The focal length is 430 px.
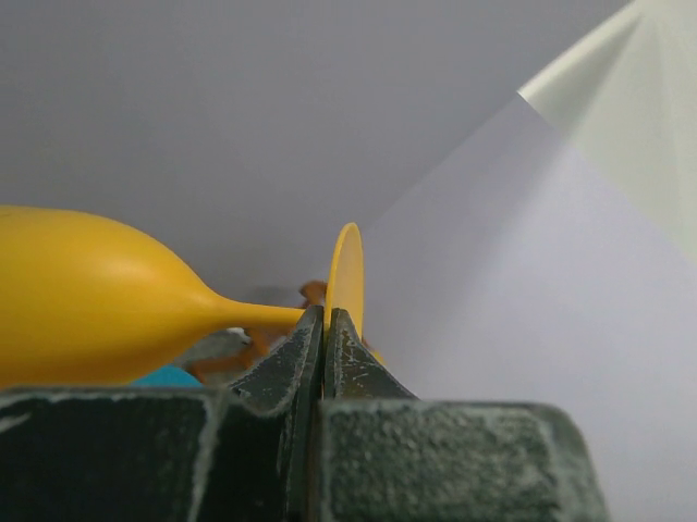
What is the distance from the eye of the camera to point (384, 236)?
1.017 m

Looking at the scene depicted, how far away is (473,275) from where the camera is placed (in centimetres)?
92.7

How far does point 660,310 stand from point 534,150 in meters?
0.400

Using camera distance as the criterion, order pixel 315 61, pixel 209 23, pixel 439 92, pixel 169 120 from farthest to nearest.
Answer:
1. pixel 439 92
2. pixel 315 61
3. pixel 169 120
4. pixel 209 23

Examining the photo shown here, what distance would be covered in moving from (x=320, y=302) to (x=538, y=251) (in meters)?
0.465

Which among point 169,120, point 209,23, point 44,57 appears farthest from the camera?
point 169,120

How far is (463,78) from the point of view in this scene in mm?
783

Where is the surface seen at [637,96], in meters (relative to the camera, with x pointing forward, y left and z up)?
(0.856, -0.590, 0.341)

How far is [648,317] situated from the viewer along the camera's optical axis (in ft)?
2.624

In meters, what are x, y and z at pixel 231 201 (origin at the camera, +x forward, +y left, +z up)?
(0.710, 0.193, 0.104)

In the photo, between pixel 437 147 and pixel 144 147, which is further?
pixel 437 147

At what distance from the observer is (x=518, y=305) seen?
0.885 metres

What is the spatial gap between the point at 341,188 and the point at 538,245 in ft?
1.402

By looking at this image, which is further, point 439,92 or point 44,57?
point 439,92

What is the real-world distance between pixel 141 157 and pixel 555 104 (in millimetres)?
830

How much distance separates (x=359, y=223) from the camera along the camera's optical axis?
1008 millimetres

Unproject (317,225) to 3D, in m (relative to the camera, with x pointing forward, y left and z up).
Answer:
(0.916, 0.064, 0.082)

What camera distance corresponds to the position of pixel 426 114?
80.9 centimetres

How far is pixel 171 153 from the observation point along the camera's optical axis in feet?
1.861

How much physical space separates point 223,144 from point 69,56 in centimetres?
21.9

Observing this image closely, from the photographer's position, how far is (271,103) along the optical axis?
1.942 feet

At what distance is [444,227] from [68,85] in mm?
742
